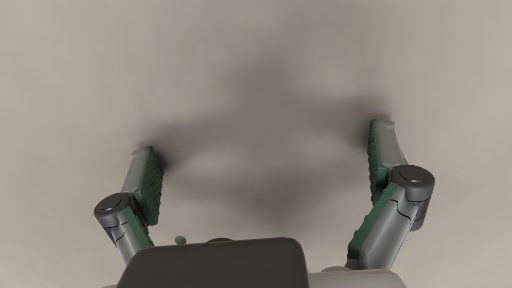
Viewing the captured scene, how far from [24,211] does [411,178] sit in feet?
0.895

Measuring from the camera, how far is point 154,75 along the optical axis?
0.135 m

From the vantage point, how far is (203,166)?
166mm

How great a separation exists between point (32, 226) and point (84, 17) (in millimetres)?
189

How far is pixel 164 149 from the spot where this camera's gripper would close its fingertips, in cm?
6.3

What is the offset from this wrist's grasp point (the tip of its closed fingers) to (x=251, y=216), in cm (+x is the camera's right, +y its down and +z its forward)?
(-0.6, 5.5, 3.2)

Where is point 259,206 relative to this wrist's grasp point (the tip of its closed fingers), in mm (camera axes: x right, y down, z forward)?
(1, 45, 26)

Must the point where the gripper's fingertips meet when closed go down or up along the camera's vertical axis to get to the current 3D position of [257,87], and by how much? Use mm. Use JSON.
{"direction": "up", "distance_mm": 35}

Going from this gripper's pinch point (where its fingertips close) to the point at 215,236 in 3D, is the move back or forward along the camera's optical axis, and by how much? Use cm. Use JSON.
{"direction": "forward", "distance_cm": 4.5}

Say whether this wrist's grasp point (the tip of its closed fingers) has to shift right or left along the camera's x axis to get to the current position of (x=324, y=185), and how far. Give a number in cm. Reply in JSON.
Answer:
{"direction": "right", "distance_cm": 4.8}

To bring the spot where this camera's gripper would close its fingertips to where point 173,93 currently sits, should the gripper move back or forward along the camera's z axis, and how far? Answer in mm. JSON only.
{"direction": "back", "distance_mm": 18}

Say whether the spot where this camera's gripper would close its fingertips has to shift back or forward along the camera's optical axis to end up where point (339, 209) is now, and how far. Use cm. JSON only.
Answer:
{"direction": "forward", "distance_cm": 2.6}

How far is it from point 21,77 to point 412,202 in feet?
0.694

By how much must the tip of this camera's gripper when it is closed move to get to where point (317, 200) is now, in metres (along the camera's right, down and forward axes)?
(0.044, 0.040, 0.021)

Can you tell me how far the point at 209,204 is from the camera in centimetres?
18.5

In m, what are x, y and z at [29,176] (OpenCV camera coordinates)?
(-0.167, 0.024, 0.175)

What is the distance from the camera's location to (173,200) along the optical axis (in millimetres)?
184

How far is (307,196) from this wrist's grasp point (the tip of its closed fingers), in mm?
55

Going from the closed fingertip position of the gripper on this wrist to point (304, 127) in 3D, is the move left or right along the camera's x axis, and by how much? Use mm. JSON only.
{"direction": "right", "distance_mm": 28}

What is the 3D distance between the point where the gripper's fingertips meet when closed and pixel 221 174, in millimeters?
34
